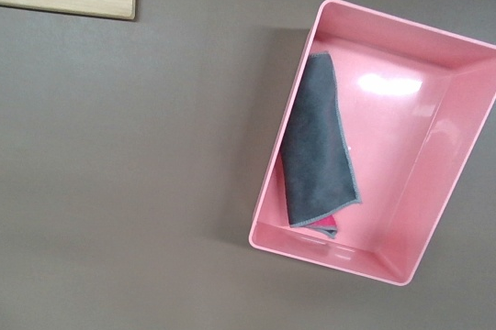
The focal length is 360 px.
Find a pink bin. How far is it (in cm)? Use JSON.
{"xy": [420, 84], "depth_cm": 52.2}
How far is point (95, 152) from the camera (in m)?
0.572
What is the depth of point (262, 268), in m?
0.618
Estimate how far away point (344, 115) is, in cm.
54.2
